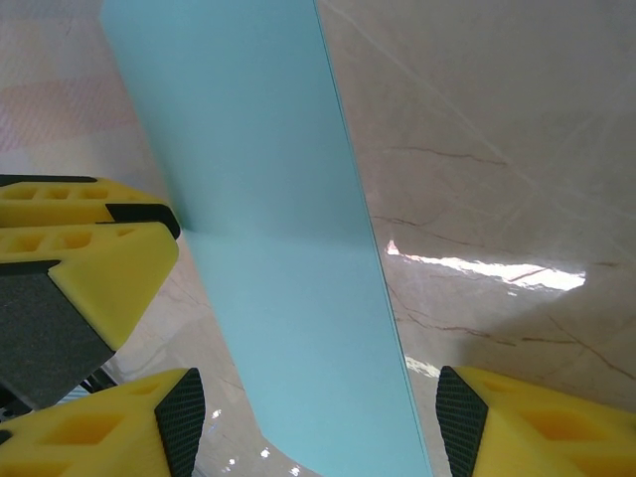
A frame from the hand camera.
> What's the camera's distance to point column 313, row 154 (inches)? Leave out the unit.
3.8
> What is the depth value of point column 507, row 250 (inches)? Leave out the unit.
2.9
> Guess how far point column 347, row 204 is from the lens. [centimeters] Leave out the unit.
9.6
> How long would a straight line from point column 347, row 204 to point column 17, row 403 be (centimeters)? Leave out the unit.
12.8
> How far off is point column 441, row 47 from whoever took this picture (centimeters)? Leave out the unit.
6.7
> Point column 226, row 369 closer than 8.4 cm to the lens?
no
